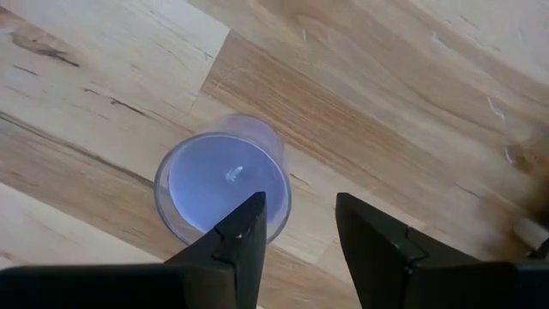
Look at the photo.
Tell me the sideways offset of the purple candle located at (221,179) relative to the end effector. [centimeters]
3.5 to the left
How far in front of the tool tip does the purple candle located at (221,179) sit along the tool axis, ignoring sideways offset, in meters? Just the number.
0.012
